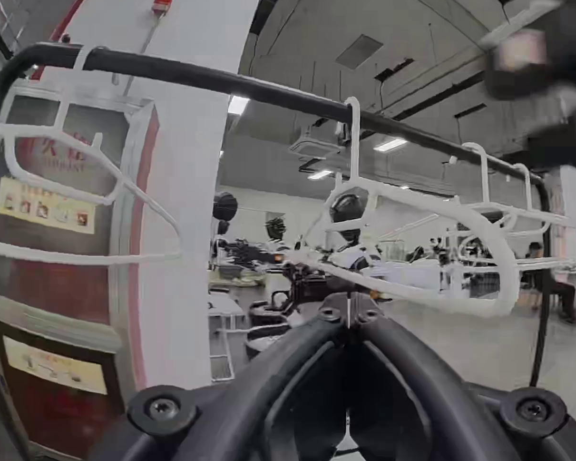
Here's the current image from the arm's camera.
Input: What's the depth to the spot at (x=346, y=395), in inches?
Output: 3.5 in
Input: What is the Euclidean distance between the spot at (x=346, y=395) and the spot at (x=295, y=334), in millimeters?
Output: 34 mm
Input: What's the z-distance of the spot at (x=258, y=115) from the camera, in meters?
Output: 5.681 m
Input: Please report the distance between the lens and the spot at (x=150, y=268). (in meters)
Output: 1.037 m
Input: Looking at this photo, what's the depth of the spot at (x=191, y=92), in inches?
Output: 42.9 in
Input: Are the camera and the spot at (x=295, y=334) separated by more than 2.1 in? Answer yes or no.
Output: yes
